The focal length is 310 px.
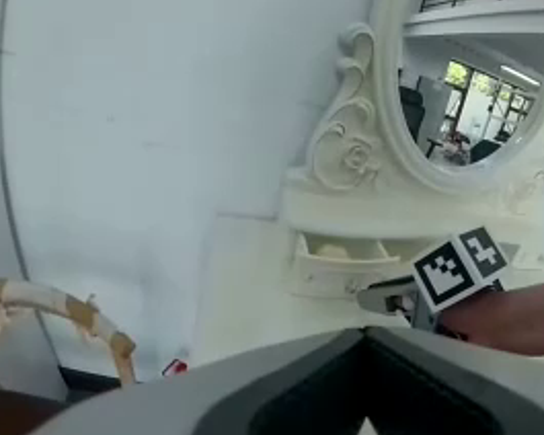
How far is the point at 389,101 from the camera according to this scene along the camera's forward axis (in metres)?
0.531

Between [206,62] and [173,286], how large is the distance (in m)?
0.542

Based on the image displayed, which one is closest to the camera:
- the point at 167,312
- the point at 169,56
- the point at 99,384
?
the point at 169,56

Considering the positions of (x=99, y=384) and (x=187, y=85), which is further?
(x=99, y=384)

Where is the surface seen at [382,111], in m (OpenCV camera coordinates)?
(0.207, -0.203, 0.541)

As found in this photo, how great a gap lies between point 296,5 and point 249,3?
0.089m

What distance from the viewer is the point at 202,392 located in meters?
0.080

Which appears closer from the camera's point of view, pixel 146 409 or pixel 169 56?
pixel 146 409

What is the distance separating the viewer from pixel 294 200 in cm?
60.6

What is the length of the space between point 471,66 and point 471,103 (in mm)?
99

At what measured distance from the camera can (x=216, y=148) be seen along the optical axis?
0.646 meters

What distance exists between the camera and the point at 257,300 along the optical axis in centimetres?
50.3

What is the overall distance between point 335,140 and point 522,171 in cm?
58.7

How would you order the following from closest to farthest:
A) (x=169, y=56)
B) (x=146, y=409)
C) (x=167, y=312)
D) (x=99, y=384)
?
(x=146, y=409) < (x=169, y=56) < (x=167, y=312) < (x=99, y=384)

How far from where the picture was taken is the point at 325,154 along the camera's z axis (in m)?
0.596

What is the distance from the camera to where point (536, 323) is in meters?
0.252

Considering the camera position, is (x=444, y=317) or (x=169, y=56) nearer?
(x=444, y=317)

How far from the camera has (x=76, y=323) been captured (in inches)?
21.98

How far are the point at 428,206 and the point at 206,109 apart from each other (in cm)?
55.1

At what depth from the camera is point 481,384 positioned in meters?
0.064

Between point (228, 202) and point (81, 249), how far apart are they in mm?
406

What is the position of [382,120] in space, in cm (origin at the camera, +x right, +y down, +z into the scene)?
(21.0, -19.0, 55.1)

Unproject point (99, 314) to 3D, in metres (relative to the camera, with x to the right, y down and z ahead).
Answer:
(-0.321, 0.180, 0.560)
